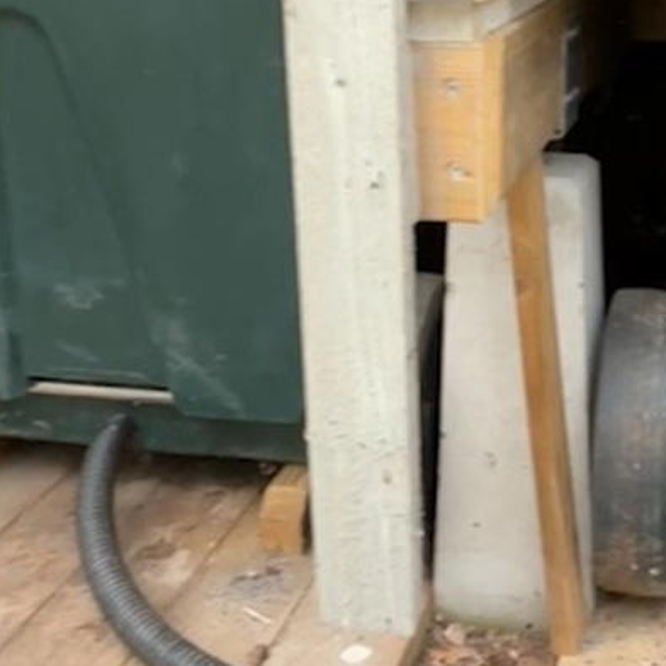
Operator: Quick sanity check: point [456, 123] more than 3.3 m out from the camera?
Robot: No
